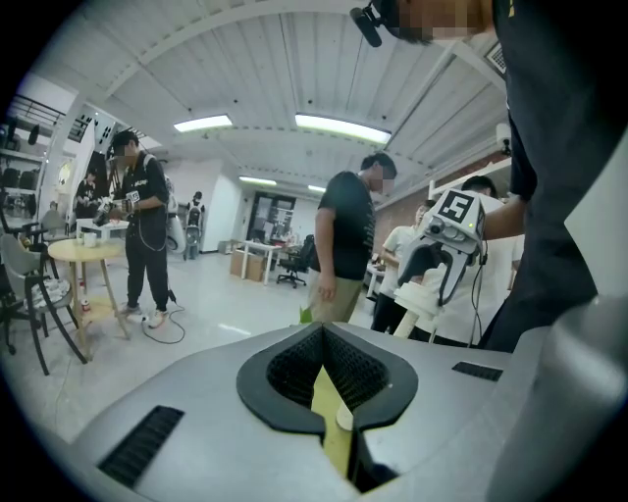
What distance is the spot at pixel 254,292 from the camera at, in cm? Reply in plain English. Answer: Along the camera's viewing axis, the spot at pixel 254,292 is 231.2 centimeters out.
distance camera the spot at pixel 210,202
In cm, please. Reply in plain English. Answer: The depth of the spot at pixel 210,202 is 353.3 centimeters.
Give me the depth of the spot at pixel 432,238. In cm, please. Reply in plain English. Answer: Looking through the camera, the spot at pixel 432,238 is about 24.4 centimeters away.
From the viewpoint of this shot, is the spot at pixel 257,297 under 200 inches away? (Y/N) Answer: Y
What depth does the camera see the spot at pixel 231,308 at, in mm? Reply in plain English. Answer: The estimated depth of the spot at pixel 231,308 from the camera is 1662 millimeters.
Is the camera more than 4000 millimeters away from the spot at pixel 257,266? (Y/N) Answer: N
